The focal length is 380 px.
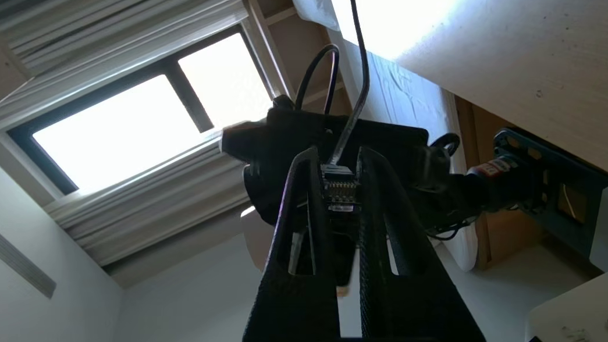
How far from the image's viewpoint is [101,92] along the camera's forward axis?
2202mm

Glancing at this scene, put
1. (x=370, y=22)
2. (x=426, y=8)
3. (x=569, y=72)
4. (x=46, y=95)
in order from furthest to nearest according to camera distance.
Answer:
(x=46, y=95)
(x=370, y=22)
(x=426, y=8)
(x=569, y=72)

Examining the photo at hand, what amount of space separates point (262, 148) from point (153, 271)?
2.659 meters

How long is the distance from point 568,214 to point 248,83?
2.096 m

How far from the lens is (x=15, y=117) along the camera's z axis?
2.007 meters

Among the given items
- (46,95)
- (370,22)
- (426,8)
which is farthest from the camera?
(46,95)

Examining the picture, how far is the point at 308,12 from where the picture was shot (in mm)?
2058

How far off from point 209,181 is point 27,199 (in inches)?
41.67

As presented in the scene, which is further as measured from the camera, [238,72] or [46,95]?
[238,72]

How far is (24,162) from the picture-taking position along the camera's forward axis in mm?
2225

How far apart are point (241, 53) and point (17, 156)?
1.451 meters

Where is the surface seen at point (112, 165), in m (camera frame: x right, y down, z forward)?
(-1.224, -0.035, 2.398)

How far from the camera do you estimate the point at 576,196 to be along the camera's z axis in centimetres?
54.4

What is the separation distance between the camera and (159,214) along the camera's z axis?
2.428 meters

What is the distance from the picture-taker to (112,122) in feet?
7.521

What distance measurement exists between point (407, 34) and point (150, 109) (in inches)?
77.06

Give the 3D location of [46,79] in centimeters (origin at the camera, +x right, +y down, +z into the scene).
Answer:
(-132.6, -47.2, 193.0)

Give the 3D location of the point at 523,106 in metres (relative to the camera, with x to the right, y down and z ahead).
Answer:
(0.299, -0.088, 0.505)

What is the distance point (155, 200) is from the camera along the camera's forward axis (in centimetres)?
239.0

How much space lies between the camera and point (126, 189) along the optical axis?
7.513 feet

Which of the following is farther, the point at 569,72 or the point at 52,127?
the point at 52,127

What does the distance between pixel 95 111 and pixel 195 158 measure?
0.644 m

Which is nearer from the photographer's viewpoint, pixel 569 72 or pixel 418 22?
pixel 569 72
